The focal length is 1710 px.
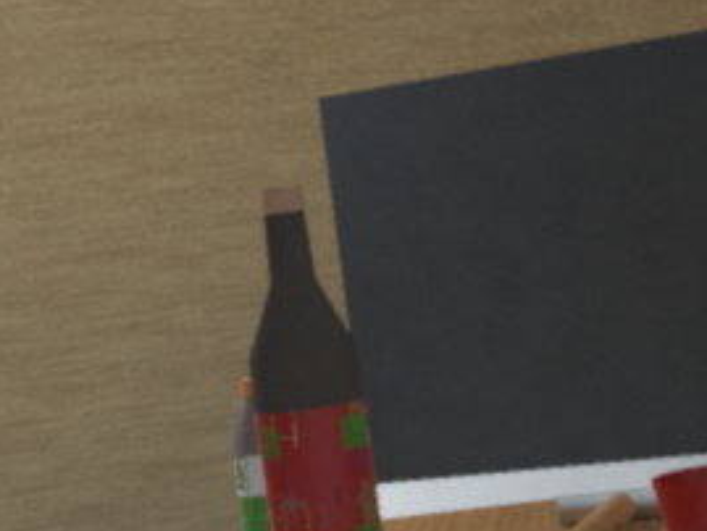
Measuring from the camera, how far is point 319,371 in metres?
1.148

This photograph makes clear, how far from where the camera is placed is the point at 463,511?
1643 millimetres

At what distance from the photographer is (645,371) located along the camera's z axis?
1.844 metres

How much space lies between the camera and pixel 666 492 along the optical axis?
1.075m

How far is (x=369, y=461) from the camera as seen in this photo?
1.170 metres

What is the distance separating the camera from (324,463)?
1146 mm
